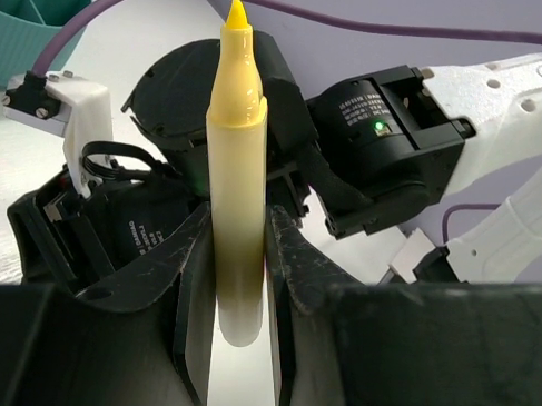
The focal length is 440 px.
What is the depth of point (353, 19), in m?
0.82
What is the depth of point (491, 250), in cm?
43.7
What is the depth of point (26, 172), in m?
0.38
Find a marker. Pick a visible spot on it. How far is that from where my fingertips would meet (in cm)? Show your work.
Where the fingertips would meet: at (242, 211), depth ≈ 14.9 cm
Marker: at (237, 112), depth ≈ 10.0 cm
Forward = object depth − fingertip depth = 10.0 − 14.9 = -4.9 cm
Right of the fingertips ≈ 0.1 cm
Down from the fingertips ≈ -2.8 cm
Total distance = √(forward² + right² + down²) = √((-4.9)² + 0.1² + (-2.8)²) = 5.6 cm
